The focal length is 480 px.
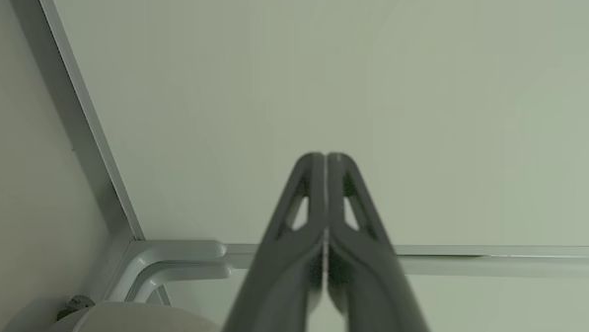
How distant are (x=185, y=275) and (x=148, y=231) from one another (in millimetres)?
114

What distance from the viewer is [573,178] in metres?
0.733

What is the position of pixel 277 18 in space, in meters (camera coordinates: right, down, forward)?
(-0.022, -0.204, 0.661)

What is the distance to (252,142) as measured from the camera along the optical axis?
77.2 centimetres

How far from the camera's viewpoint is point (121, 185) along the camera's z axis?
0.836 metres

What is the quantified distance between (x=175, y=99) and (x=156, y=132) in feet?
0.235

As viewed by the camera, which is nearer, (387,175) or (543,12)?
(543,12)

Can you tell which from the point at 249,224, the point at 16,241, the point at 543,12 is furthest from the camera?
the point at 249,224

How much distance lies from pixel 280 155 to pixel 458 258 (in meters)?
0.354

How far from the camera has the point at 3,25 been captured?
708 millimetres

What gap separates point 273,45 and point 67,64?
12.21 inches

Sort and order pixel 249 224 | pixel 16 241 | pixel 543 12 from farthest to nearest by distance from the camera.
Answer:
1. pixel 249 224
2. pixel 16 241
3. pixel 543 12

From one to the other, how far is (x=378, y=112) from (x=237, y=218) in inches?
12.61

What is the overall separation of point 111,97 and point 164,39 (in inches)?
5.24

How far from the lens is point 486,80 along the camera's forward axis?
2.199 ft

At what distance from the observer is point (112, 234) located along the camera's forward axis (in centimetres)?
93.5

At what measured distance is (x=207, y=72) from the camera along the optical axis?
27.99 inches

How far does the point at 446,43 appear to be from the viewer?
2.143 ft

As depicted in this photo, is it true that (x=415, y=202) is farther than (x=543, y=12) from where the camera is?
Yes

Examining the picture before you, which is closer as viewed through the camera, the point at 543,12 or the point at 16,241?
the point at 543,12

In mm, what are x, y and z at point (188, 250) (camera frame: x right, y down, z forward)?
(-198, 158, 903)

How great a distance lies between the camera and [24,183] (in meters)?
0.743

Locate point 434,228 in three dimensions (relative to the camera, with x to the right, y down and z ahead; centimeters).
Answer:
(23.8, 10.5, 79.6)
